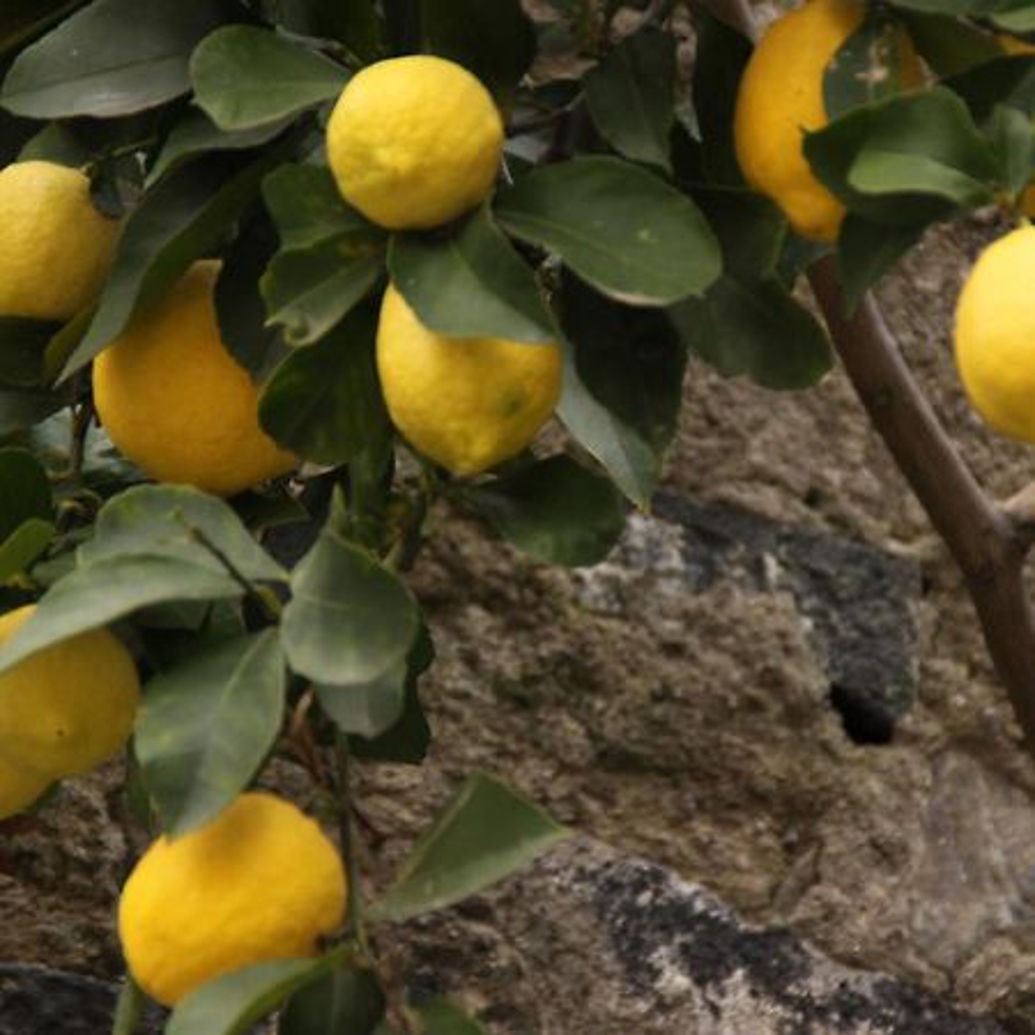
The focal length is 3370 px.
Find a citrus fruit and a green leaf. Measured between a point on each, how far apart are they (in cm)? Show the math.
Citrus fruit: at (185, 396), depth ≈ 114.7 cm
Green leaf: at (622, 387), depth ≈ 114.9 cm
Difference in the image plane ≈ 14.9 cm
Depth difference = 114.9 − 114.7 = 0.2 cm
Straight-line distance = √(difference in the image plane² + depth difference²) = √(14.9² + 0.2²) = 14.9 cm
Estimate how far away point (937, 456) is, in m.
1.43
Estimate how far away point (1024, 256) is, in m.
1.00
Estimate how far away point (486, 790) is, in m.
1.03
